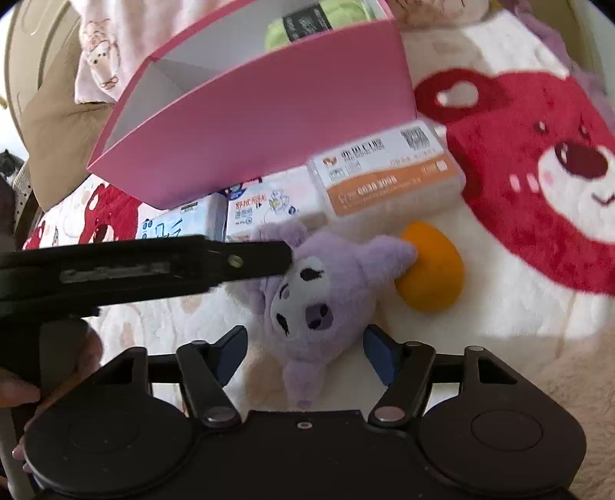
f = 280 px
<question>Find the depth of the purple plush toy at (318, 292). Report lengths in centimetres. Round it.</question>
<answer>approximately 15 centimetres</answer>
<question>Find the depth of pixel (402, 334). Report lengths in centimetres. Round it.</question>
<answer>approximately 16 centimetres</answer>
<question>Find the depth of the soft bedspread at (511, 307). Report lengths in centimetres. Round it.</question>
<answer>approximately 13 centimetres</answer>
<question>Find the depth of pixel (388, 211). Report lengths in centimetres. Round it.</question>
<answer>approximately 16 centimetres</answer>
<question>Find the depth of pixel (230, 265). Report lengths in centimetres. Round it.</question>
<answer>approximately 12 centimetres</answer>
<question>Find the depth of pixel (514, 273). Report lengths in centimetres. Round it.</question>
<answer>approximately 13 centimetres</answer>
